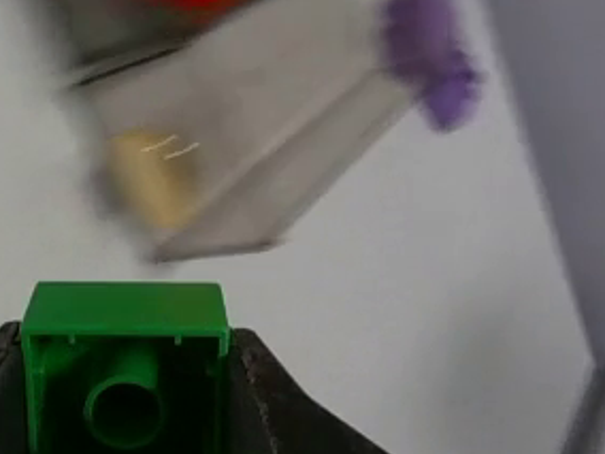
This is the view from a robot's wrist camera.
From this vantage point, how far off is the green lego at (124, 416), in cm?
13.0 cm
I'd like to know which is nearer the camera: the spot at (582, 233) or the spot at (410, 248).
The spot at (410, 248)
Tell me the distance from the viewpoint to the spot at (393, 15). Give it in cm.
51.2 cm
